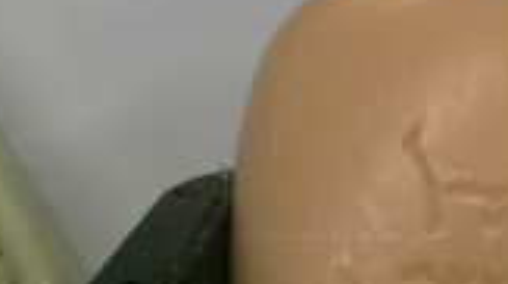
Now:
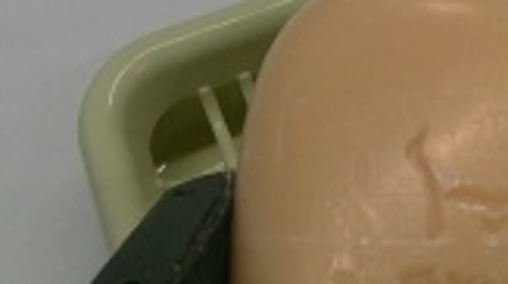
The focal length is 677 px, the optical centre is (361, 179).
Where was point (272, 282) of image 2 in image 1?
moved
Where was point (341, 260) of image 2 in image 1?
moved
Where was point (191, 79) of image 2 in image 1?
out of view
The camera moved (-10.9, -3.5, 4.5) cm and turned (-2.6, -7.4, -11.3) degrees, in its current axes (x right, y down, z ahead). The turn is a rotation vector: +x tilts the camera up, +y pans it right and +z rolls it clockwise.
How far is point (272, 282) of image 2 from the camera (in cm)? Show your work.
Match in image 1: it moved, so can't triangulate
Depth by eye ≈ 7.7 cm
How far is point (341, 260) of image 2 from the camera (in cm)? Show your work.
Match in image 1: it moved, so can't triangulate
Depth by eye ≈ 7.5 cm
